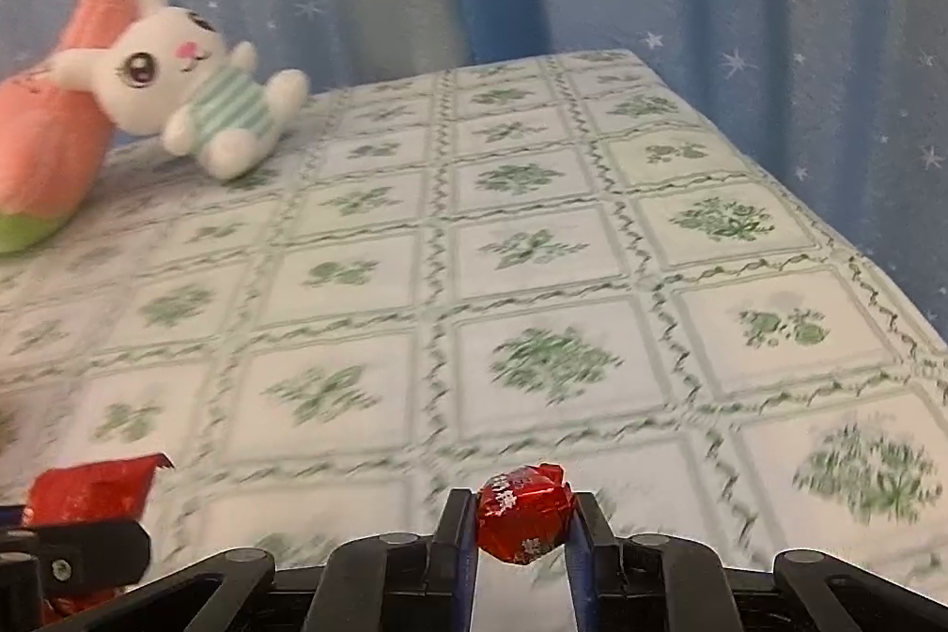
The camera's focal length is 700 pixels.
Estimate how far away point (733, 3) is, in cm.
67.1
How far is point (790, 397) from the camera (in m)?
0.259
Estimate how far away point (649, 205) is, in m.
0.382
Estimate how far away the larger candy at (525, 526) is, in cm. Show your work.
True size ≈ 1.9 cm
Edges: (525, 467), (525, 563)
Apparent size = 563 − 467 = 96 px
Depth = focal length × true size ÷ apparent size = 700 × 1.9 ÷ 96 = 13.9 cm
